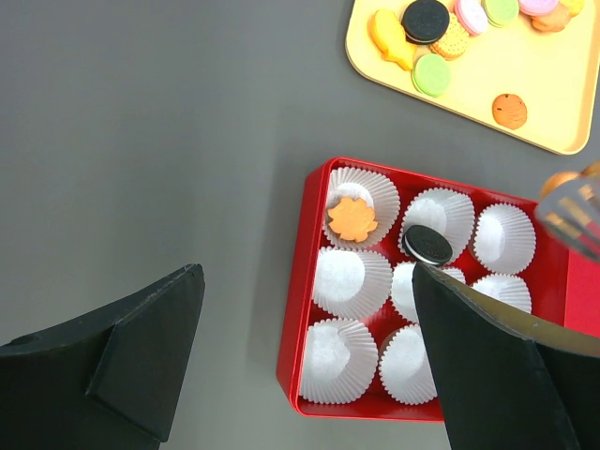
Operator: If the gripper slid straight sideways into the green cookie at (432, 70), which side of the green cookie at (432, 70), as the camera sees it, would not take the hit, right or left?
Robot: Right
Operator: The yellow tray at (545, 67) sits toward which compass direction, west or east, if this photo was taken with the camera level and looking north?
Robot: East
